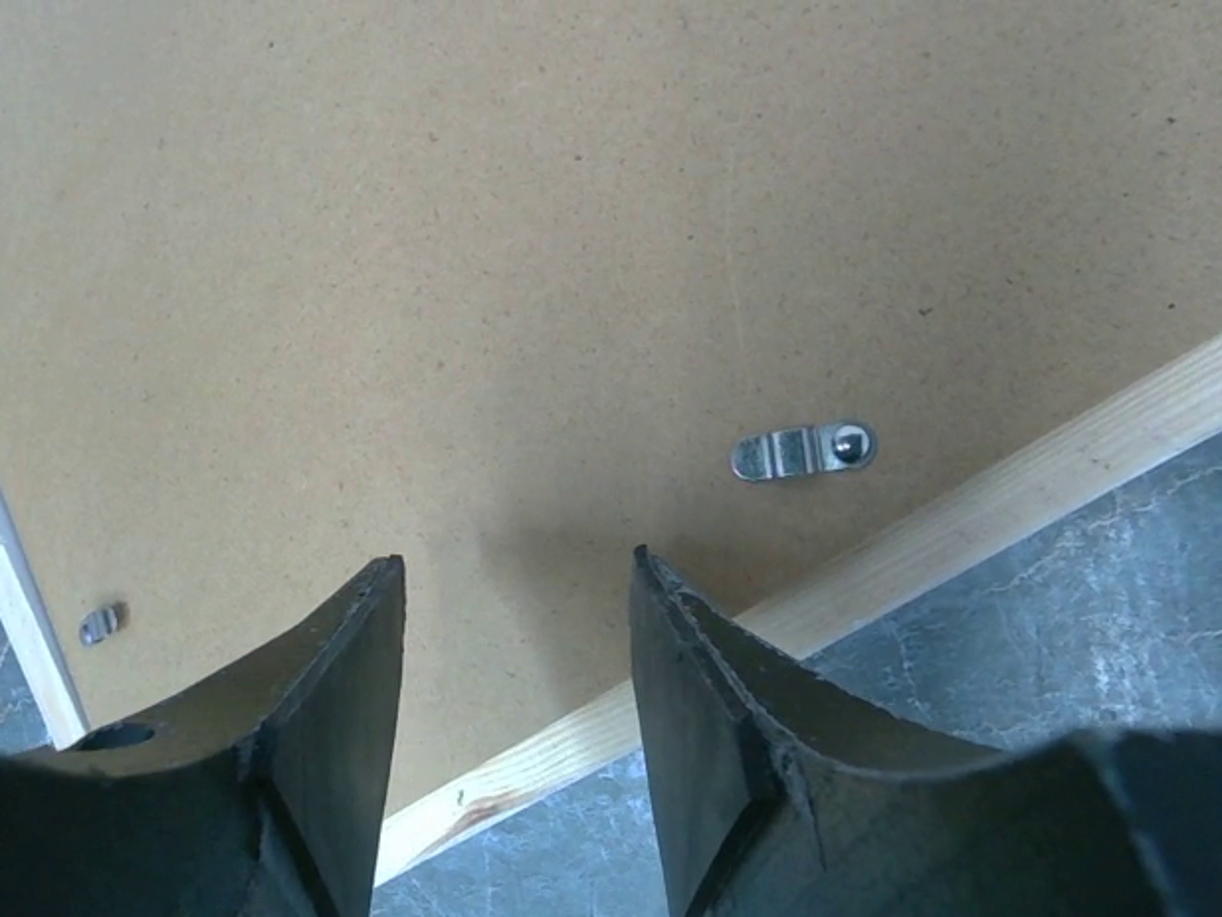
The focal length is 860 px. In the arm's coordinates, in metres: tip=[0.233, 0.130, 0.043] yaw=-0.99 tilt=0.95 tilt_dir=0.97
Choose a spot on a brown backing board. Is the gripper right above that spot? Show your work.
Brown backing board: at (387, 272)
Going straight down, the gripper lands at: (579, 558)
Error right in the picture ≈ -0.045 m
Error up in the picture ≈ 0.061 m
Picture right, in the arm's axes = (cos(yaw), sin(yaw)) = (cos(-0.99), sin(-0.99)) = (0.549, -0.836)
Picture up, in the arm's axes = (-sin(yaw), cos(yaw)) = (0.836, 0.549)
Move = error right × picture right + error up × picture up = -0.045 × (0.549, -0.836) + 0.061 × (0.836, 0.549) = (0.026, 0.071) m
New position = tip + move = (0.233, 0.130) + (0.026, 0.071) = (0.259, 0.201) m
Length of the move = √(0.026² + 0.071²) = 0.076 m
Lined up (within 0.02 m)? 0.076 ≥ 0.02, so no
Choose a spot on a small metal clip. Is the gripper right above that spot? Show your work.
Small metal clip: at (807, 450)
Going straight down, the gripper lands at: (579, 558)
Error right in the picture ≈ 0.045 m
Error up in the picture ≈ 0.021 m
Picture right, in the arm's axes = (cos(yaw), sin(yaw)) = (cos(-0.99), sin(-0.99)) = (0.549, -0.836)
Picture up, in the arm's axes = (-sin(yaw), cos(yaw)) = (0.836, 0.549)
Move = error right × picture right + error up × picture up = 0.045 × (0.549, -0.836) + 0.021 × (0.836, 0.549) = (0.042, -0.026) m
New position = tip + move = (0.233, 0.130) + (0.042, -0.026) = (0.275, 0.104) m
Length of the move = √(0.042² + (-0.026)²) = 0.049 m
Lined up (within 0.02 m)? 0.049 ≥ 0.02, so no
